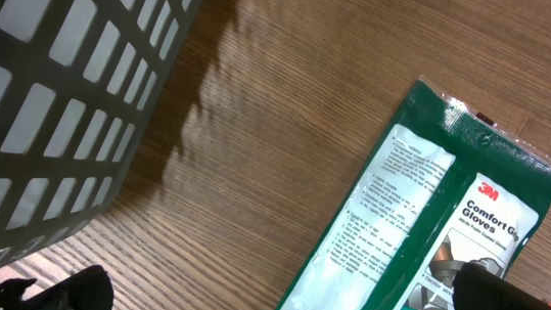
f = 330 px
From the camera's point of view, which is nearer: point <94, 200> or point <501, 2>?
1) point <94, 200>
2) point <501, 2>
1
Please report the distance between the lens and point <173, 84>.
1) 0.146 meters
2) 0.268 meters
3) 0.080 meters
2
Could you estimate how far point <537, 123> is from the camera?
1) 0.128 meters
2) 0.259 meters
2
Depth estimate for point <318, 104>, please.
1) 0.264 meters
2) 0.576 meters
1
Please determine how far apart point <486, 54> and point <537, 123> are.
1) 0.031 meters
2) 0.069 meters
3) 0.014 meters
2
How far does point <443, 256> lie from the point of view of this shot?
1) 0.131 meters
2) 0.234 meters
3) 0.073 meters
2
